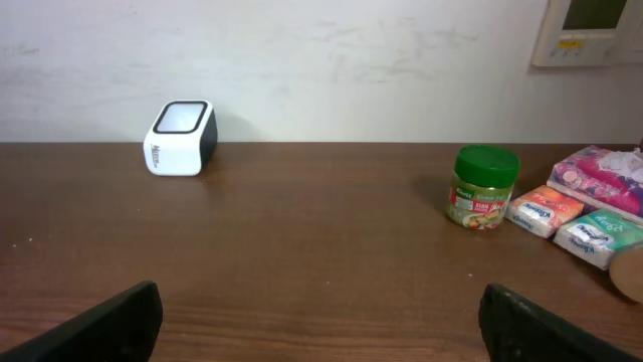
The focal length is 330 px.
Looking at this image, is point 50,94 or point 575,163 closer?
point 575,163

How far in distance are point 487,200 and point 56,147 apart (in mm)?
753

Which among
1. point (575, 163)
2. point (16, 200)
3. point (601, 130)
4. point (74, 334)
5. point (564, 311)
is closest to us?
point (74, 334)

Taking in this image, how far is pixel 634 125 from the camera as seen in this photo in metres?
0.59

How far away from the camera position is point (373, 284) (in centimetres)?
31.8

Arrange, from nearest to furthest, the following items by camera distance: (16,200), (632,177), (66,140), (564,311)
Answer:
(564,311)
(632,177)
(16,200)
(66,140)

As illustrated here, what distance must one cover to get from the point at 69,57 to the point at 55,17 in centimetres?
6.3

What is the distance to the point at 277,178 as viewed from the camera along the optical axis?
50.6 cm

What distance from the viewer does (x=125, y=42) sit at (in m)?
0.55

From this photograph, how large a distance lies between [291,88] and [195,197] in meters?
0.26

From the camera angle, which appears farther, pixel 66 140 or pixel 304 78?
pixel 66 140

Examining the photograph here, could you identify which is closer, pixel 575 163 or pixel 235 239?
pixel 235 239

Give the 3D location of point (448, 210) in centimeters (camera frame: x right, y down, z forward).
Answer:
(16.2, 3.8, 40.5)

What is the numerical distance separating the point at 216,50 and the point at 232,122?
12.8 centimetres

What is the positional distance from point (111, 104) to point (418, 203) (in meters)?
0.58

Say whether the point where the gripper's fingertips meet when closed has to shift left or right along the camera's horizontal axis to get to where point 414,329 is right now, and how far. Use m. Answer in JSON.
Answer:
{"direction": "right", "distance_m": 0.081}

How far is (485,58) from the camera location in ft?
1.78

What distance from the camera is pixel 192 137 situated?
496 mm

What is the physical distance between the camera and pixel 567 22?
20.14 inches

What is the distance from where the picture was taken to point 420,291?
31.0 cm

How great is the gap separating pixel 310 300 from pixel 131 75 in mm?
525

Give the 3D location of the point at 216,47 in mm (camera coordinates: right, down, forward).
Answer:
(-174, -225, 553)

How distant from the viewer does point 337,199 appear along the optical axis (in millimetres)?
452

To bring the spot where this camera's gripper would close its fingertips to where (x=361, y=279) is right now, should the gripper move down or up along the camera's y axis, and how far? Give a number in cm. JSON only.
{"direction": "down", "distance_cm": 6.4}

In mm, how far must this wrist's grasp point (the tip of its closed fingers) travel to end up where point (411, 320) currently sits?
222

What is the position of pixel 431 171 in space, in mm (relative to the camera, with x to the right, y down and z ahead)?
(180, -13, 519)

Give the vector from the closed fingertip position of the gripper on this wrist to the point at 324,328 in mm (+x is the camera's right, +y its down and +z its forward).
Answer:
(5, 92, 182)
